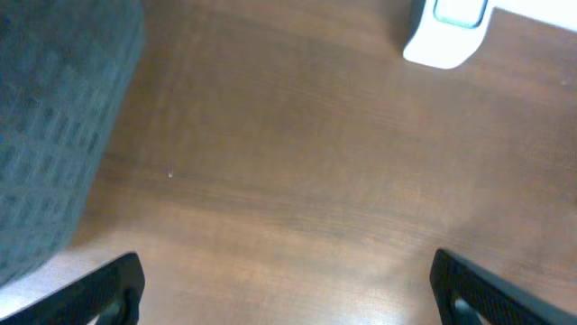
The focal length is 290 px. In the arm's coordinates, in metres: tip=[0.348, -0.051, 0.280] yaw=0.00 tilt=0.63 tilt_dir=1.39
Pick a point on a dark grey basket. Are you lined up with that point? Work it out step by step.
Dark grey basket: at (73, 40)
Where the gripper would land if lowered straight down: (259, 225)
Error right in the picture: about -0.156 m
Error up in the picture: about 0.150 m
Picture right, in the arm's axes = (cos(yaw), sin(yaw)) = (cos(0.00), sin(0.00)) = (1.000, 0.000)
Picture up, in the arm's axes = (-sin(yaw), cos(yaw)) = (0.000, 1.000)
Move = error right * picture right + error up * picture up = -0.156 * (1.000, 0.000) + 0.150 * (0.000, 1.000) = (-0.156, 0.150) m
Goal = tip + move = (0.348, -0.051) + (-0.156, 0.150) = (0.192, 0.099) m
Length of the move = sqrt((-0.156)^2 + 0.150^2) = 0.216 m
Lined up (within 0.02 m)? 0.216 >= 0.02, so no
